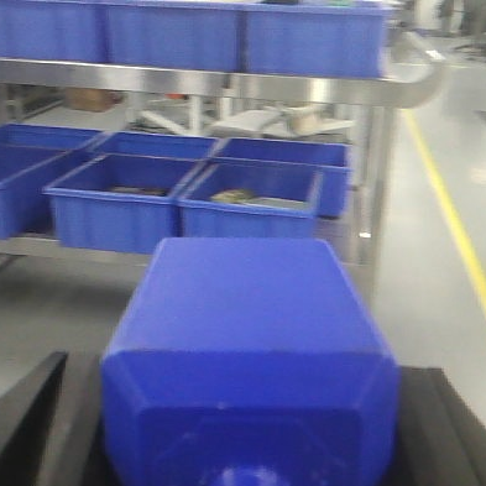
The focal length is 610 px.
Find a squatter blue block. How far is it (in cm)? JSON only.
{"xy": [250, 371], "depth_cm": 8.7}
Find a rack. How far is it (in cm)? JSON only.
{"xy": [219, 84], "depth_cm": 148.7}
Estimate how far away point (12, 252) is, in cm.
172.4
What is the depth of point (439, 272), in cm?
242.3
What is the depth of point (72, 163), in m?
1.98
